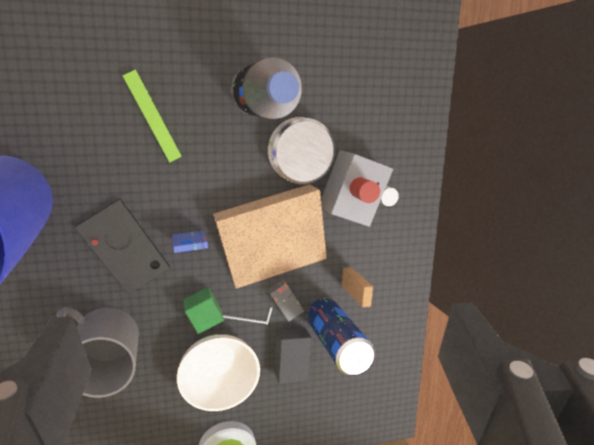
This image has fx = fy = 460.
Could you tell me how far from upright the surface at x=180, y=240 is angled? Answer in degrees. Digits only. 0
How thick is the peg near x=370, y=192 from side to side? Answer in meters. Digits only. 0.028
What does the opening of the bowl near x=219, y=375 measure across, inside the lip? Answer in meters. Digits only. 0.110
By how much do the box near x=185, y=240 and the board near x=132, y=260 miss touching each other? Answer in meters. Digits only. 0.023
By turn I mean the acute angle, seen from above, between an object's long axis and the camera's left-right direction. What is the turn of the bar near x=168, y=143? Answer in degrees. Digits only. 66
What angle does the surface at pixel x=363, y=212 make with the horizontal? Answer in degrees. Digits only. 0
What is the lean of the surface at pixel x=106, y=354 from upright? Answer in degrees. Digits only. 90
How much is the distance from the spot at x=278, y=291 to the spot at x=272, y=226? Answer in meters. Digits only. 0.102
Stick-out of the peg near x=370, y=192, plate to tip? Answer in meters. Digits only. 0.033
